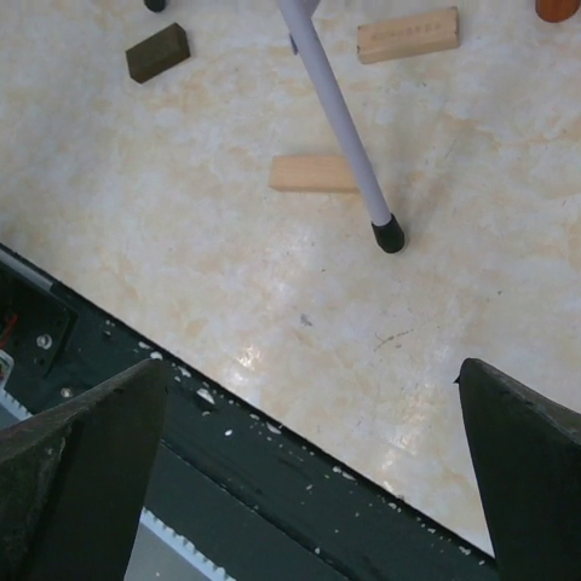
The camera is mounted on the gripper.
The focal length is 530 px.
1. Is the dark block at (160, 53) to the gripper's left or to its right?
Left.
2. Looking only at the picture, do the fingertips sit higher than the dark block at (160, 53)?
No.
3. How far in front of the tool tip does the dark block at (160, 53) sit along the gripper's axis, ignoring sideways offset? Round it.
39 cm.
